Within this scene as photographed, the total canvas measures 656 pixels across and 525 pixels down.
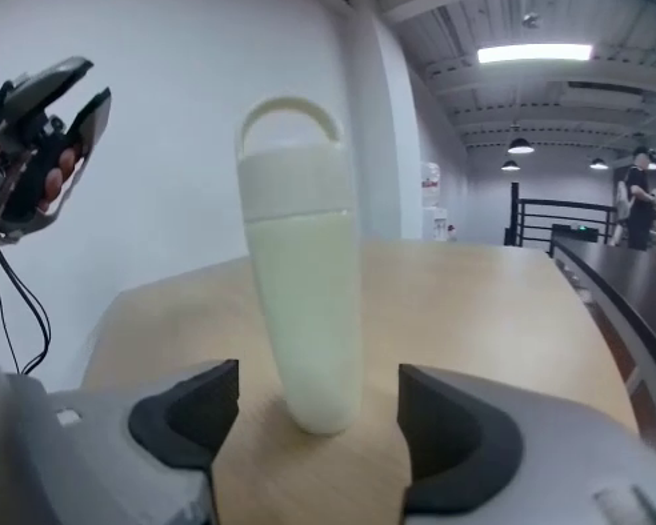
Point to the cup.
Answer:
(306, 291)

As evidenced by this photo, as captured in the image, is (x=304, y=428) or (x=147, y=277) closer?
(x=304, y=428)

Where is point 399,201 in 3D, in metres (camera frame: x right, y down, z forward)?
(0.479, -0.405, 1.299)

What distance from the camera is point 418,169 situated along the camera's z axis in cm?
149.8

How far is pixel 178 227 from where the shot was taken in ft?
2.000

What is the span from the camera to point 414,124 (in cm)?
140.8

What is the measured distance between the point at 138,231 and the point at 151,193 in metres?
0.135

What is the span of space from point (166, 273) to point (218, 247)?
0.222 metres

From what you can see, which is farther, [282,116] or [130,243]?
[282,116]

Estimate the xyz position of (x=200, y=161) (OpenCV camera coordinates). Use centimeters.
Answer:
(-47.0, -38.2, 63.0)

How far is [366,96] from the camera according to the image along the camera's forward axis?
3.906 feet

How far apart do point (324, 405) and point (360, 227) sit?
1394 millimetres

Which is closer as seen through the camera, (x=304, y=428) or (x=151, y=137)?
(x=304, y=428)

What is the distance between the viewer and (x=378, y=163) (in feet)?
4.276

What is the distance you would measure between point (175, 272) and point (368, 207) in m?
1.261

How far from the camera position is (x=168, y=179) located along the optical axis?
559mm

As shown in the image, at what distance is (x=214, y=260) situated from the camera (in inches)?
28.45

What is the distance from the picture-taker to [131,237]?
1.626ft
